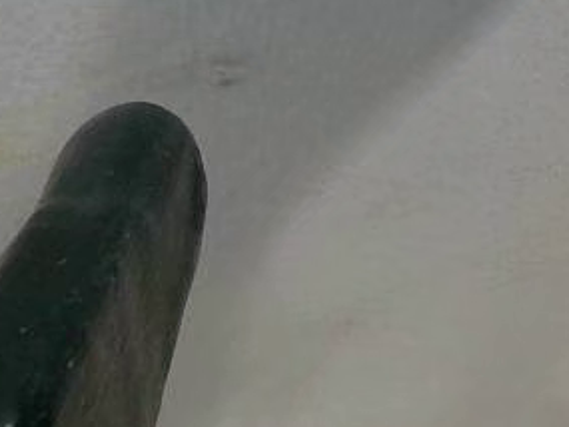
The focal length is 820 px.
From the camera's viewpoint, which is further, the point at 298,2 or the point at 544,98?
the point at 544,98

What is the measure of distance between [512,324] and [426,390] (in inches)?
2.69

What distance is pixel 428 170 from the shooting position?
0.317 meters

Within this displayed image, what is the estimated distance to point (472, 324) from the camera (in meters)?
0.423

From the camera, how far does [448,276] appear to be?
1.249 ft

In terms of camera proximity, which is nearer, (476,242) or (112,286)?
(112,286)

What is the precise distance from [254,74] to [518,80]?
0.100 metres

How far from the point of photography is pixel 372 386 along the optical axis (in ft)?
1.475

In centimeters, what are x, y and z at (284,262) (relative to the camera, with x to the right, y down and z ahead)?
(0.0, 2.0, 34.0)

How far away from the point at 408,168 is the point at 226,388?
159mm

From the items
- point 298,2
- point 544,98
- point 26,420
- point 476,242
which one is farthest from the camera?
point 476,242

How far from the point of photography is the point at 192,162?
0.101 m

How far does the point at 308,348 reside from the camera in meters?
0.399

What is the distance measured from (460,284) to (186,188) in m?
0.309

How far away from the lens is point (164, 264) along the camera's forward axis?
0.088 m

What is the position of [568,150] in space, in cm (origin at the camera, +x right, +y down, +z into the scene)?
(11.7, -2.6, 32.7)

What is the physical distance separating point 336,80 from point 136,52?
6.7cm

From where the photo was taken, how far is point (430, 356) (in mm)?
439

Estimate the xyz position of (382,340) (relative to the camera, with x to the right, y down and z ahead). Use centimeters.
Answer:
(4.9, 6.4, 41.2)

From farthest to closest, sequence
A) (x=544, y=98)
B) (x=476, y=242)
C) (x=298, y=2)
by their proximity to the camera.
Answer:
(x=476, y=242) > (x=544, y=98) > (x=298, y=2)

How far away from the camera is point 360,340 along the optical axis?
407 millimetres

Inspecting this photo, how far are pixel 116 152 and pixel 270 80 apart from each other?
0.587ft

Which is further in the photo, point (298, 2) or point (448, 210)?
point (448, 210)
